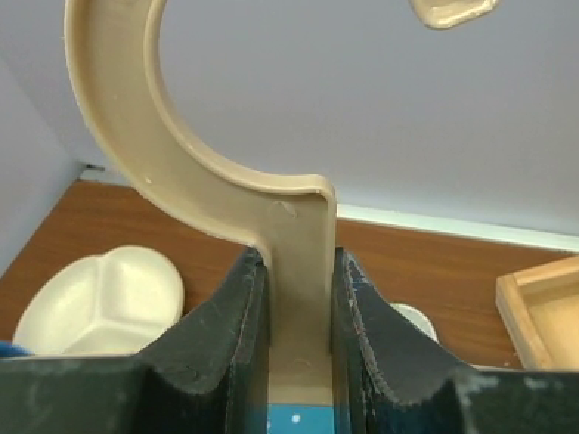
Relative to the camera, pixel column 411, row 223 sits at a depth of 716 millimetres.
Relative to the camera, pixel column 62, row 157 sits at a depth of 946 millimetres.
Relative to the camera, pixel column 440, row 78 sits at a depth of 566 millimetres.
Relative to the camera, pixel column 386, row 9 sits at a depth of 527 millimetres.
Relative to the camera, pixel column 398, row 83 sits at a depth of 590 millimetres.
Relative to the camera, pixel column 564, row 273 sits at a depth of 562 millimetres.
